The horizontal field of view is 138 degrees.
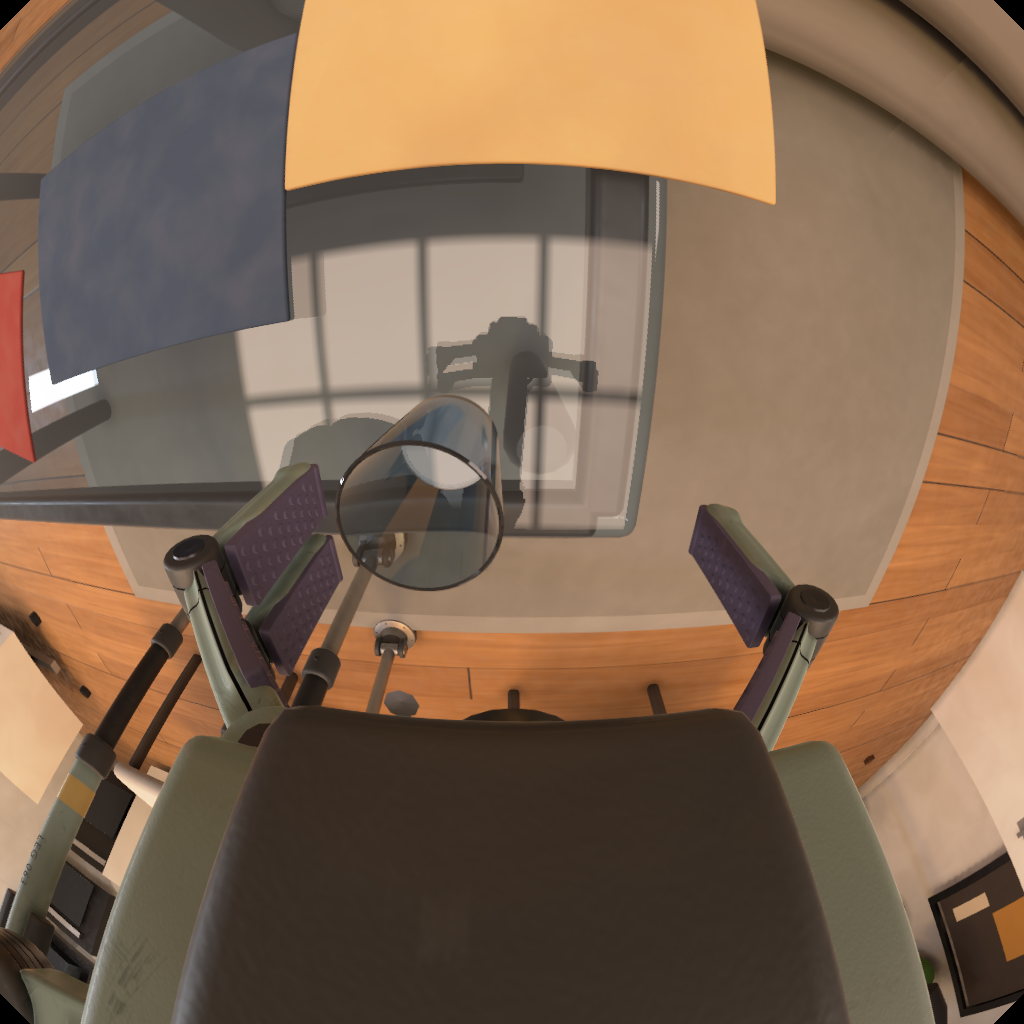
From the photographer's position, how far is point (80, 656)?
3.648 ft

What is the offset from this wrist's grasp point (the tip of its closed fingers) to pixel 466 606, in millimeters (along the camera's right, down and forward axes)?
(-92, 185, 702)

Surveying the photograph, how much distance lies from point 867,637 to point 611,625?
3.057ft

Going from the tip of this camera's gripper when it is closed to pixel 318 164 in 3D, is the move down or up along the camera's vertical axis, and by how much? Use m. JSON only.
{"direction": "up", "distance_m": 0.193}

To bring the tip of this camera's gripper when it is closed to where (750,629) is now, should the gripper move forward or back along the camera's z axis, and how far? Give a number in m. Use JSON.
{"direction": "back", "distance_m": 0.038}

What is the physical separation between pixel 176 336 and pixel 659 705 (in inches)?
43.36

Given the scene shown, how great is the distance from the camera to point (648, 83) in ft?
0.44

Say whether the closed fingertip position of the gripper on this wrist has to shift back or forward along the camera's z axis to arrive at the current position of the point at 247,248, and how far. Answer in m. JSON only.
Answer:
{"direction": "forward", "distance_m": 0.046}

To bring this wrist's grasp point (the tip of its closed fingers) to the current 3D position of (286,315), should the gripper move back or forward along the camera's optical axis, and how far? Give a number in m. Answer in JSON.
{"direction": "forward", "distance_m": 0.068}

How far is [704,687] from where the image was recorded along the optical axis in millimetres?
1015

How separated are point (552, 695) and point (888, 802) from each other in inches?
114.40

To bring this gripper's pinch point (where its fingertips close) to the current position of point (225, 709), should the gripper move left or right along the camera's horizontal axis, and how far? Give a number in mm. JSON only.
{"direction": "left", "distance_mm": 43}

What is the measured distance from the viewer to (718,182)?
0.16 m

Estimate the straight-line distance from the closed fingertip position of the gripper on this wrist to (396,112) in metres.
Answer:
0.22

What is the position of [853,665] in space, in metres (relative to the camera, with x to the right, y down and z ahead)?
(1.146, 0.515, 1.031)

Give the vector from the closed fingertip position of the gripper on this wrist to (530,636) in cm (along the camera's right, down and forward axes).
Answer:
(4.0, 26.8, 76.8)

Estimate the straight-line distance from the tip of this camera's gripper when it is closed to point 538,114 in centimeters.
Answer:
21.0

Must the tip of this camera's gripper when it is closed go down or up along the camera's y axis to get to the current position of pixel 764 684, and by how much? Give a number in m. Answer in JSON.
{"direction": "down", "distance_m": 0.027}

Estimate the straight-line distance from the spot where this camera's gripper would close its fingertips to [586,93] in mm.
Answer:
227

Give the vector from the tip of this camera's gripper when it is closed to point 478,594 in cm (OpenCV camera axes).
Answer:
(-6.6, 15.7, 68.7)
